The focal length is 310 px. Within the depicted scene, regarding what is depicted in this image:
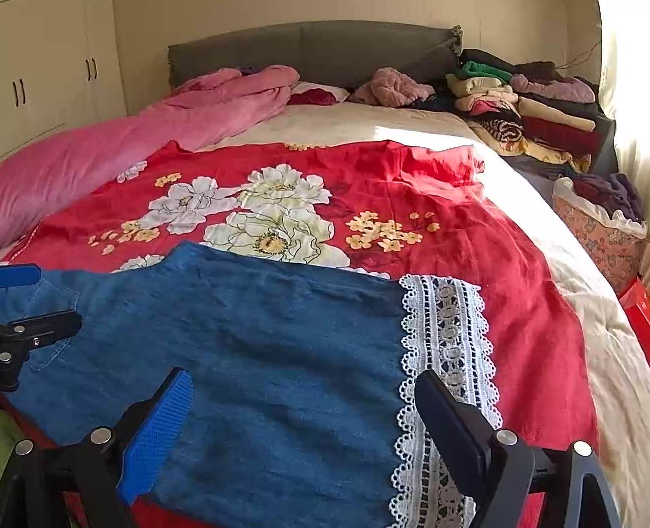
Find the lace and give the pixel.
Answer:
[446,362]

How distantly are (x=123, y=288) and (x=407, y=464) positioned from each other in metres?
0.287

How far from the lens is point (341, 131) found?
911 mm

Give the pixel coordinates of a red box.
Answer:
(645, 328)

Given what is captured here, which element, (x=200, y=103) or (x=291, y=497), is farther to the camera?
(x=200, y=103)

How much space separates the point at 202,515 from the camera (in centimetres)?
11.9

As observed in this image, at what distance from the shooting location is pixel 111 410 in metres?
0.163

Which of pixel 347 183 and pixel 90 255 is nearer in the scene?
pixel 90 255

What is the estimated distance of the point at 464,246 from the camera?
309mm

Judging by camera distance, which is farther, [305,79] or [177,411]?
[305,79]

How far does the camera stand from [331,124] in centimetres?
101.6

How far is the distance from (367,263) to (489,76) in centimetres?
169.6

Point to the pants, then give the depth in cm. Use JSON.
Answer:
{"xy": [257, 352], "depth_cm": 21.0}

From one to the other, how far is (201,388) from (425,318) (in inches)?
6.68

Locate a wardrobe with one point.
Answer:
[23, 78]

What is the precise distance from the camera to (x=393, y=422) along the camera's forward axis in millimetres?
166

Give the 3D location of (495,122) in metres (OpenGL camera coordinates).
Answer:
(0.884, 0.744, -1.276)

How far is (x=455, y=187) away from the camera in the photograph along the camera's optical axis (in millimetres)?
487

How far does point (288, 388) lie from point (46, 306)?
0.938ft

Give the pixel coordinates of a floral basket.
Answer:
(605,233)

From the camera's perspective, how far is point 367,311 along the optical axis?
0.233 metres

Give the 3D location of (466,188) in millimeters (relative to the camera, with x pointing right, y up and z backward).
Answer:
(236, 130, -462)
